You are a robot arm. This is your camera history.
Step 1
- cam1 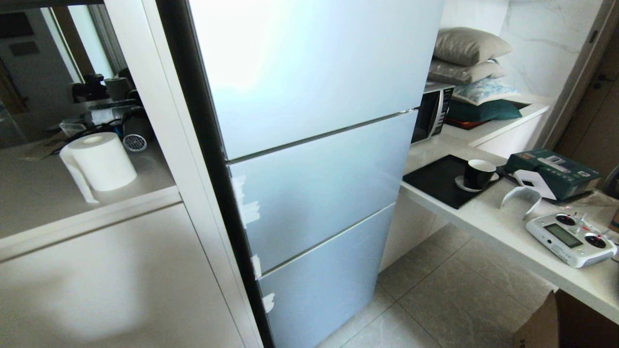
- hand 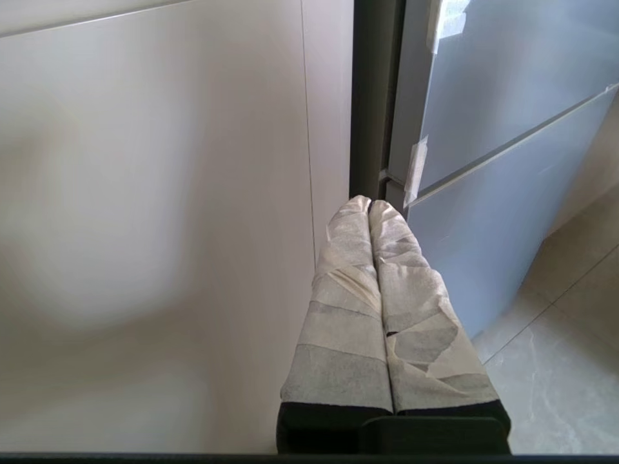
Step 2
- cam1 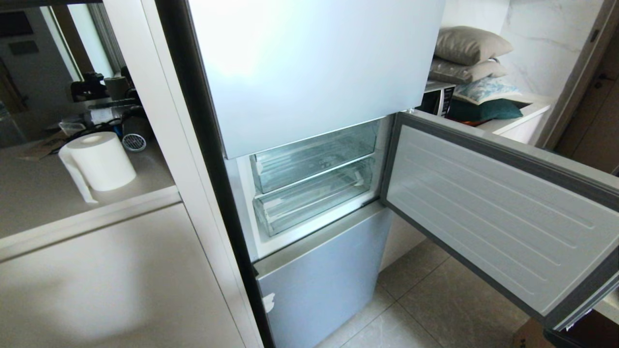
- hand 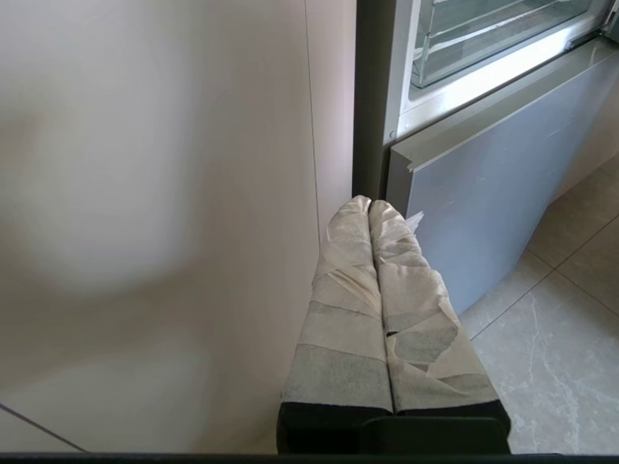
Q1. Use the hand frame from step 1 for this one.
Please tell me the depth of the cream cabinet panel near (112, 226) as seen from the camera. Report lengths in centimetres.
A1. 41 cm

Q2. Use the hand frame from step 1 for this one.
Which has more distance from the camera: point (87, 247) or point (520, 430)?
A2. point (520, 430)

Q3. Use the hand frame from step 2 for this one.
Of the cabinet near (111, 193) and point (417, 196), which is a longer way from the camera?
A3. point (417, 196)

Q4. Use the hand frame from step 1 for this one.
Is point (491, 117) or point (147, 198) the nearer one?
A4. point (147, 198)

